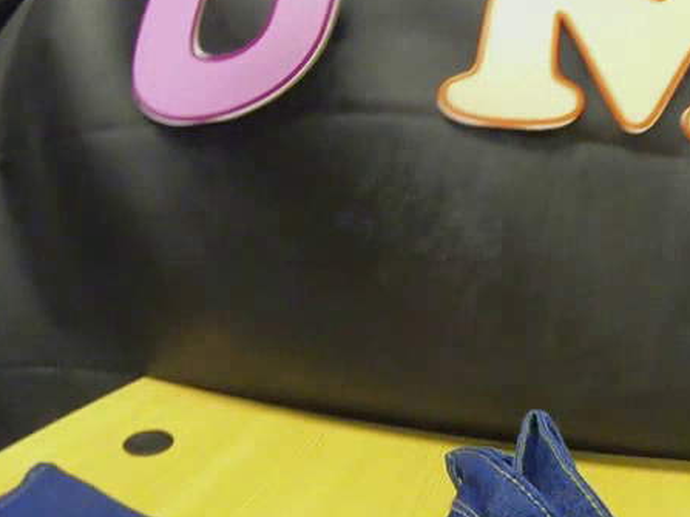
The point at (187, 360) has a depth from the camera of 62 cm.
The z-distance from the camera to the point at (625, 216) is 40 cm.
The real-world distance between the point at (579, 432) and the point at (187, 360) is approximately 50 cm.
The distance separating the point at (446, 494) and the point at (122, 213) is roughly 55 cm.
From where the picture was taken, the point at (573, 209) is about 42 cm away.
